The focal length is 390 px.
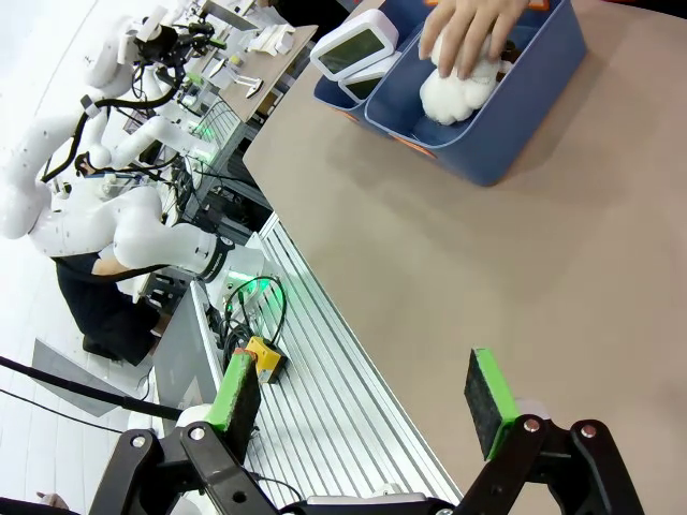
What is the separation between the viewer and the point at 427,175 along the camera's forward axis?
0.503m

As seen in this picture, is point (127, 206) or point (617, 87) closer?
point (617, 87)

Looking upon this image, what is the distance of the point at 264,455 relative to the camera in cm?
75.5

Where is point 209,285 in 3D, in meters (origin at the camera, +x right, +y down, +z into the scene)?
(-0.362, 0.056, 1.002)

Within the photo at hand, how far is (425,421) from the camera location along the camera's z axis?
372 mm

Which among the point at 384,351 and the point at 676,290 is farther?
the point at 384,351

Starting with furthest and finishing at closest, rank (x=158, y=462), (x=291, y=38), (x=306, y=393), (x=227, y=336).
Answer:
(x=291, y=38), (x=227, y=336), (x=306, y=393), (x=158, y=462)

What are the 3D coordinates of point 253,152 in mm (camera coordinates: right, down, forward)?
(-247, -305, 1010)

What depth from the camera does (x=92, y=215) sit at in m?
0.754

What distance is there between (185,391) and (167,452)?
1093 mm

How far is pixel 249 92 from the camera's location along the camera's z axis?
1755mm

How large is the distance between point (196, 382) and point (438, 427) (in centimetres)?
83.8

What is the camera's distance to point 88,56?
0.622m

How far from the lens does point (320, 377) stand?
0.730m

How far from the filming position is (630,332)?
258mm

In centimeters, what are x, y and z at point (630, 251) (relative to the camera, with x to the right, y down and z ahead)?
(25.3, -1.2, 28.0)

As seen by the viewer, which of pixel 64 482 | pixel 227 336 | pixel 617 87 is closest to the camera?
pixel 617 87

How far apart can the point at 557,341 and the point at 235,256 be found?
0.830m

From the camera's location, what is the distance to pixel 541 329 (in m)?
0.321

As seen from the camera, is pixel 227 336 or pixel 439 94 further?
pixel 227 336

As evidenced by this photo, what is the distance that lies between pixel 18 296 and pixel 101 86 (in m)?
1.731

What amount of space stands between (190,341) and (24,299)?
1462 mm

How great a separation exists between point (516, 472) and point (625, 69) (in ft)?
1.531
